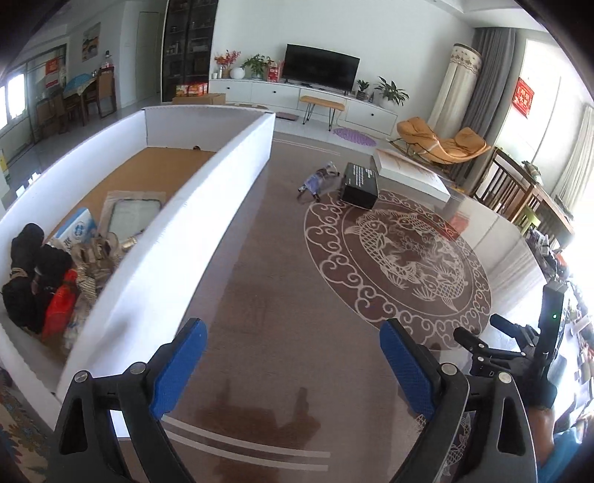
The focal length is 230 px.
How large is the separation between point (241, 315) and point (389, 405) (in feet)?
0.547

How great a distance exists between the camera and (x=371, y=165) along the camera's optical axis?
0.495m

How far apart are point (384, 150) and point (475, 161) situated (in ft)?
7.573

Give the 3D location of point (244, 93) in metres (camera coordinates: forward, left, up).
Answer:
(2.285, 0.581, 2.053)

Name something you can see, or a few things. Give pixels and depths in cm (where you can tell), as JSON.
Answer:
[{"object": "large white open box", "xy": [208, 208], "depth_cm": 18.7}, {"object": "black carton", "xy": [361, 185], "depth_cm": 34.3}, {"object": "red bag", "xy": [61, 308]}, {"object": "flat sleeve", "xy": [133, 213], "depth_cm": 25.0}, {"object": "flat white box", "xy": [411, 173], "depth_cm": 46.9}, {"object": "brown fish-pattern table", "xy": [282, 282], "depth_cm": 24.0}]

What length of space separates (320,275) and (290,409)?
146 mm

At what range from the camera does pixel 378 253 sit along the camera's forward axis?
0.968ft

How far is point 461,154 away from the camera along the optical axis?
1.563 metres

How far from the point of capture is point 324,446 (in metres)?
0.138

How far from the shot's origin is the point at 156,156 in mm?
376

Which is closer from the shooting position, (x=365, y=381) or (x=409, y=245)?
(x=365, y=381)

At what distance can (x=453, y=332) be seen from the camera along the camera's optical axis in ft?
0.719

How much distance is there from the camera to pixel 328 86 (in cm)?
221.1

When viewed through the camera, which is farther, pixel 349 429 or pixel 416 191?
pixel 416 191

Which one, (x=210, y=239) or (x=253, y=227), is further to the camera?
(x=253, y=227)

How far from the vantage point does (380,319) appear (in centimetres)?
22.8

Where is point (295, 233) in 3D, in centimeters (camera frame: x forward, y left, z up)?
(29.2, -0.6, 3.2)

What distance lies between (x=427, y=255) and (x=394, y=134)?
109.57 inches
